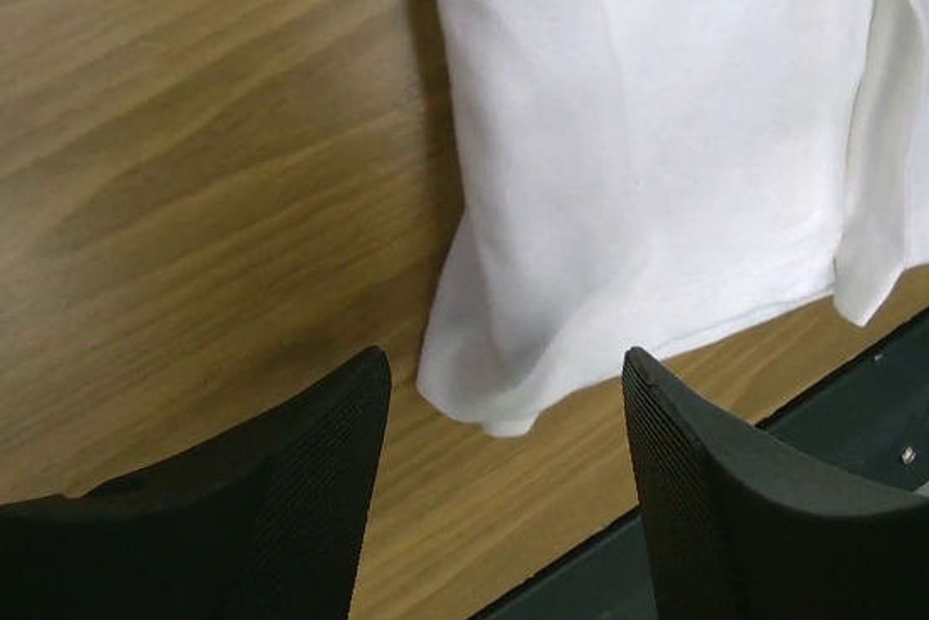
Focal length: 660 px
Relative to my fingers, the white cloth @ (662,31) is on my right.
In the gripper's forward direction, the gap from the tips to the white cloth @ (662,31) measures 6.0 cm.
